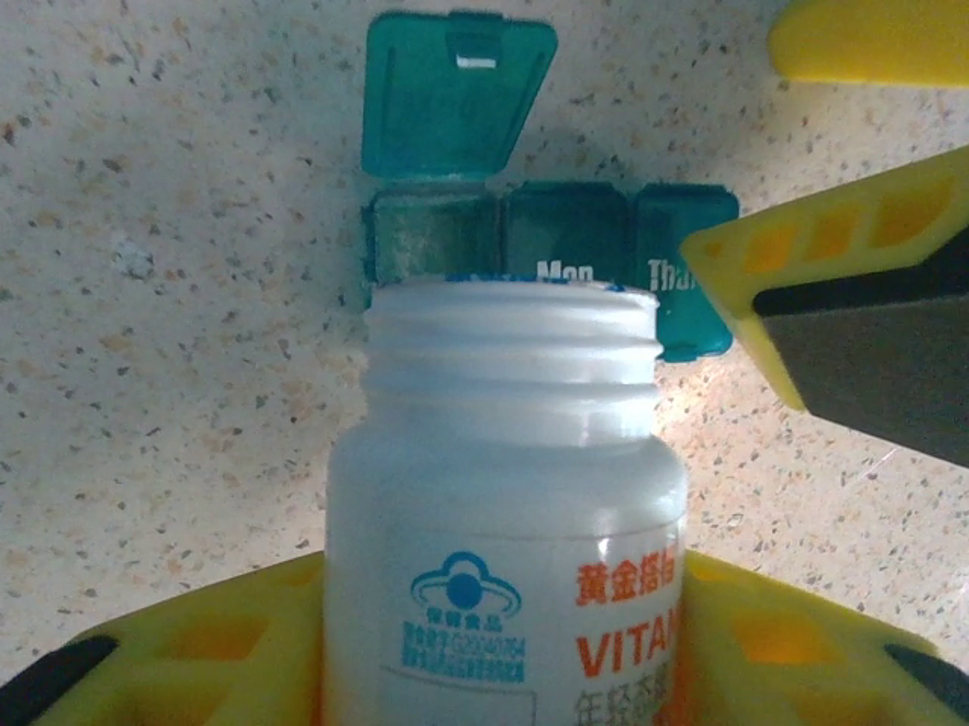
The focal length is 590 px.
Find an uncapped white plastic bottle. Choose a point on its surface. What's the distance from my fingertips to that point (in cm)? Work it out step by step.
Where the fingertips would meet: pixel (492, 578), depth ~ 9.3 cm
Uncapped white plastic bottle: pixel (500, 499), depth ~ 5.5 cm
Forward = object depth - fingertip depth = 5.5 - 9.3 = -3.8 cm
Right of the fingertips ~ 0.0 cm
Down from the fingertips ~ -2.1 cm
Straight-line distance = sqrt(forward**2 + right**2 + down**2) = sqrt((-3.8)**2 + 0.0**2 + (-2.1)**2) = 4.3 cm
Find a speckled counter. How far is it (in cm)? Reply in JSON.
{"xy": [182, 303], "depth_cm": 13.1}
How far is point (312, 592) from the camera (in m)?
0.073
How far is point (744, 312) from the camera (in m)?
0.099
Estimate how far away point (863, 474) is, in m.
0.187
